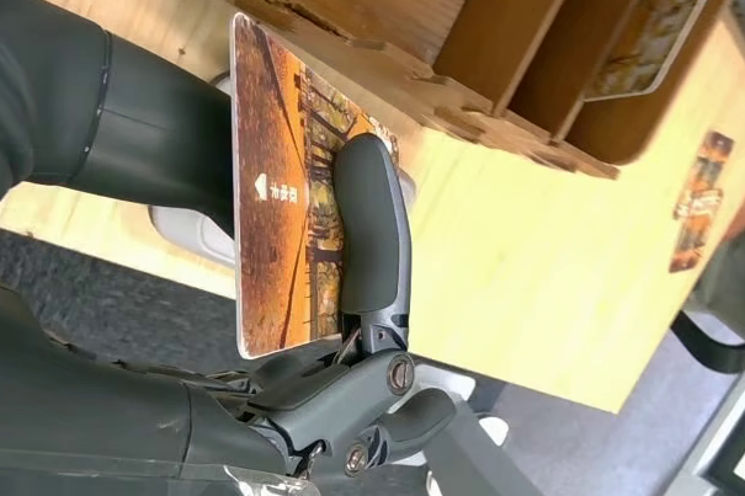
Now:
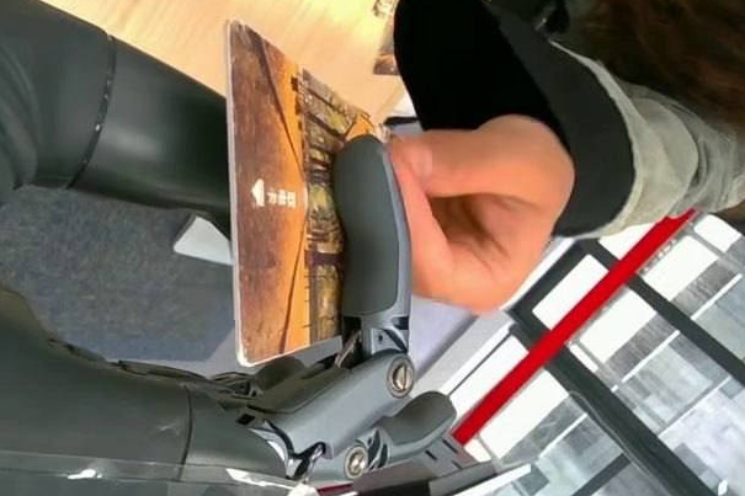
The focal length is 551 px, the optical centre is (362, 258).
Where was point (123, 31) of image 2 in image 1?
[478, 253]
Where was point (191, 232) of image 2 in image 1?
hidden
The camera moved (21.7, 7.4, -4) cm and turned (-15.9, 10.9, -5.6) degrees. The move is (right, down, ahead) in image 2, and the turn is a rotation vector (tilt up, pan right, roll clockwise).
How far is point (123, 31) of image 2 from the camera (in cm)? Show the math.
Match in image 1: (478, 253)
Lens distortion: small
Without the rotation = (478, 253) rotated by (15.9, -10.9, 5.6) degrees = (381, 104)
Disparity in x = 381 - 123 = 258 px
Pixels from centre = 381 - 362 = 19 px
Depth = (focal length * move right - pixels from centre * move ahead) / disparity = (551 * 21.7 - 19 * (-4)) / 258 = (11956.7 - (-76)) / 258 = 12032.7 / 258 = 46.6 cm
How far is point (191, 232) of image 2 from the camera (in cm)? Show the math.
Match in image 1: hidden, so can't triangulate
Depth by eye: about 157.0 cm
